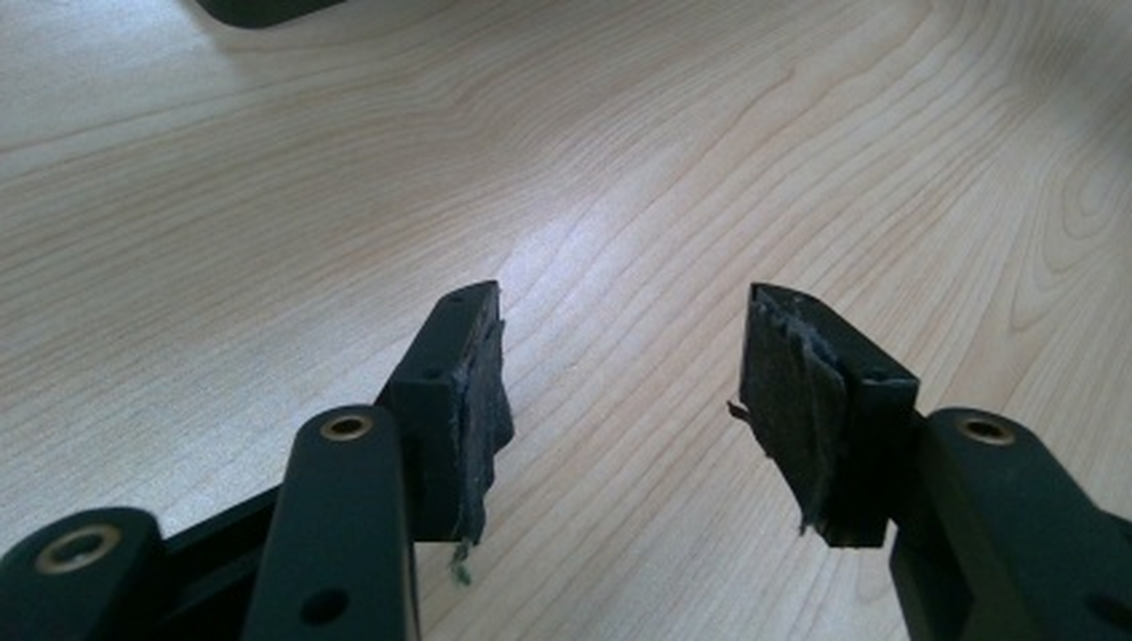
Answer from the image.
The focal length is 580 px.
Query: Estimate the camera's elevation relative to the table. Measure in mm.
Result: 136
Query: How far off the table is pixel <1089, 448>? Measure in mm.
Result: 0
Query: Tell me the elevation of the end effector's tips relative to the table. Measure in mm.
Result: 41
